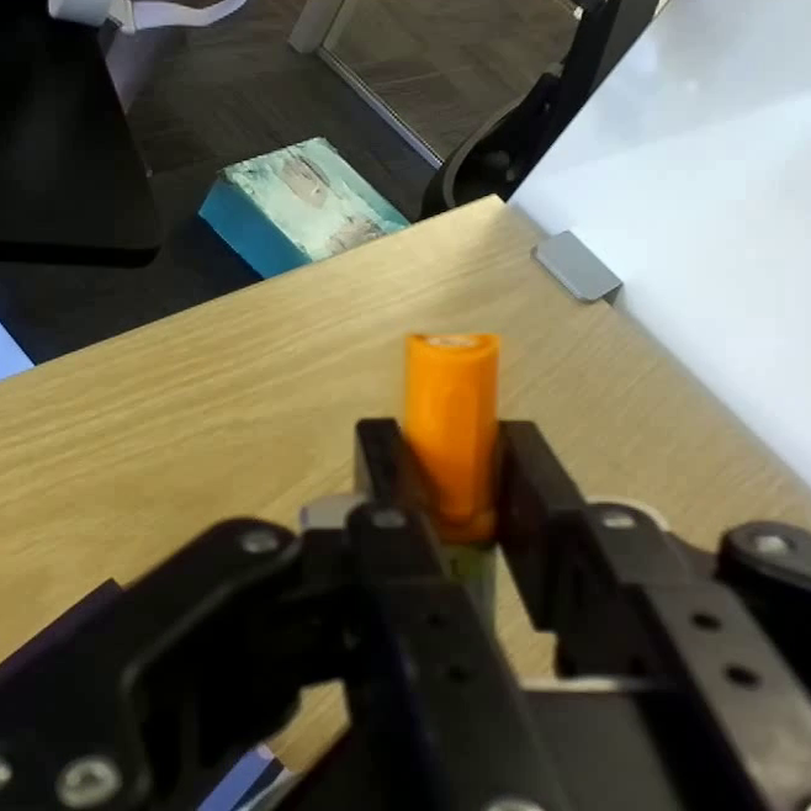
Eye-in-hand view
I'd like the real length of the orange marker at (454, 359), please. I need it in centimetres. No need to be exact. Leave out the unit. 4
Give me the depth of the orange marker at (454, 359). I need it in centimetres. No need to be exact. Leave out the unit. 16
